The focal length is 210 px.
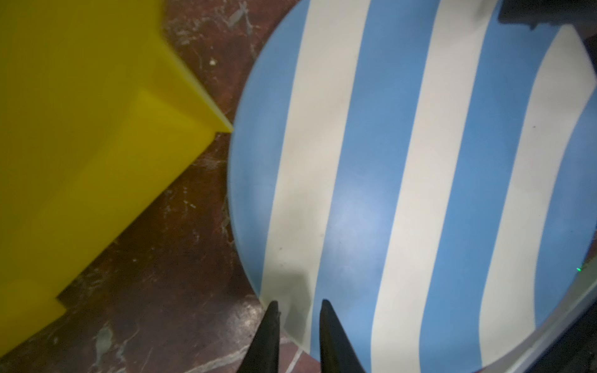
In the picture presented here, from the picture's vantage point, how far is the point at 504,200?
0.368 ft

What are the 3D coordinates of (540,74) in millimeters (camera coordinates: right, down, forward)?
(123, -53, 107)

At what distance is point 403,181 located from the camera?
0.105 meters

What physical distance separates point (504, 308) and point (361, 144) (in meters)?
0.117

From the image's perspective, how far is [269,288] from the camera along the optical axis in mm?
100

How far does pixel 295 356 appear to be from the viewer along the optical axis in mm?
117

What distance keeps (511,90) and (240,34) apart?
0.449 ft

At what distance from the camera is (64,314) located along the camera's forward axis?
0.102 m

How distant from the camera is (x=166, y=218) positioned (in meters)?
0.102

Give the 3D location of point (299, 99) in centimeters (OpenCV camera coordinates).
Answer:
(0.0, -3.6, 9.5)

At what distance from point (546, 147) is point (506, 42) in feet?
0.182

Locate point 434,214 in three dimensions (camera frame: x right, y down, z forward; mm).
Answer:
(70, 14, 108)

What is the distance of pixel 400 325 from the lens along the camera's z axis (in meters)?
0.108

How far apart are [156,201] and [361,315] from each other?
0.112 metres

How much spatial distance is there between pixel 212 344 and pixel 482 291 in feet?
0.481

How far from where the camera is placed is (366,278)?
0.343 feet

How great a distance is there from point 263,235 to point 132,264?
0.066 meters

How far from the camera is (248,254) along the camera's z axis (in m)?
0.097
